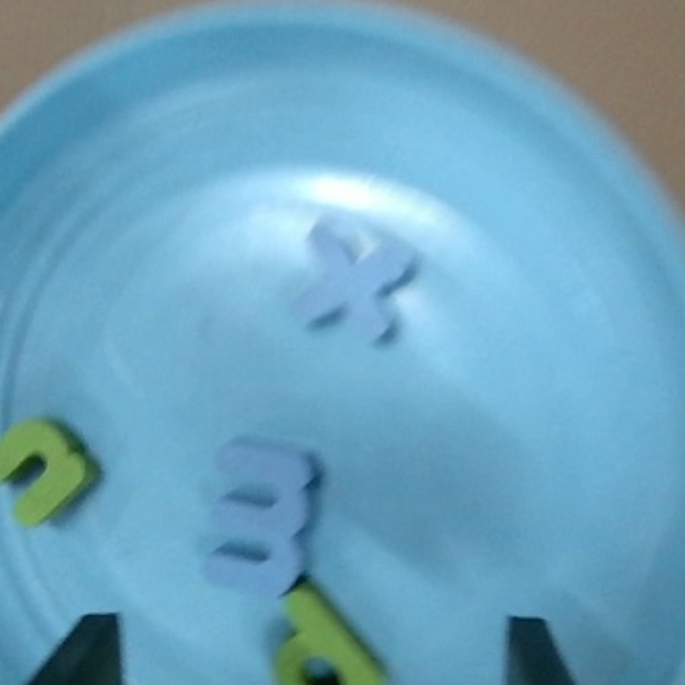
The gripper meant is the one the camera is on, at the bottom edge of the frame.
**Would you say the blue plate at (522, 489) is less than 10 centimetres from the gripper's fingertips?**
yes

